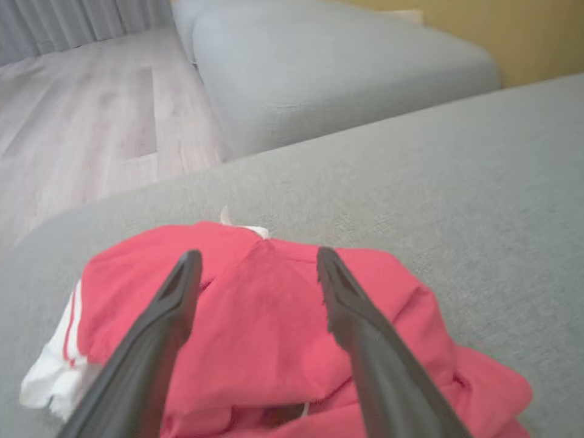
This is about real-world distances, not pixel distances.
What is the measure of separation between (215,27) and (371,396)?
1.215 meters

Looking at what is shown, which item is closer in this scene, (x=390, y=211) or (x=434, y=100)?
(x=390, y=211)

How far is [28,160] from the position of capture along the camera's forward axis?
3.746 feet

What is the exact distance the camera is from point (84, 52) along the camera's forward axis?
2478 millimetres

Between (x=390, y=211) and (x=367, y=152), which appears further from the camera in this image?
(x=367, y=152)

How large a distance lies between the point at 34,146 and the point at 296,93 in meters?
1.357

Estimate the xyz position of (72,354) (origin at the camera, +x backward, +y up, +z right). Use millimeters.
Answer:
(-156, -80, -130)

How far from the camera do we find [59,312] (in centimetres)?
22.2

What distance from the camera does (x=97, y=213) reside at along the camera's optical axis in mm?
324

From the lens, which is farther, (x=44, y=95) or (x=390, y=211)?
(x=44, y=95)

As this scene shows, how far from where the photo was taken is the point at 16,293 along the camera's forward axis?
0.246 meters

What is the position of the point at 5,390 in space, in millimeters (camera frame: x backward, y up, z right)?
(-180, -125, -208)

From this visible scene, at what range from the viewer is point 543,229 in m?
0.246

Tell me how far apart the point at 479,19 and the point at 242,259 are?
34.77 inches

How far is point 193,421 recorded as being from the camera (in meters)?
0.119

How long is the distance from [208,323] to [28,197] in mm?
1220

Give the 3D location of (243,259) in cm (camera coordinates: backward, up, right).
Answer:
(-16.7, -2.3, -2.8)

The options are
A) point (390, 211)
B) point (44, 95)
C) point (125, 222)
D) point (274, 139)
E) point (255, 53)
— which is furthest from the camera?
point (44, 95)

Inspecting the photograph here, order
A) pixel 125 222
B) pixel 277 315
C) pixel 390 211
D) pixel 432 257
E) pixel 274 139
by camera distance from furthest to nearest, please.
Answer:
1. pixel 274 139
2. pixel 125 222
3. pixel 390 211
4. pixel 432 257
5. pixel 277 315

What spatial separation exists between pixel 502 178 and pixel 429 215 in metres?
0.090

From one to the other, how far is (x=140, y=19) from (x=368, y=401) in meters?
3.752

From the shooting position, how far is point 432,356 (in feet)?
0.475

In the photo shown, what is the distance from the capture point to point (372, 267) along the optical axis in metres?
0.202
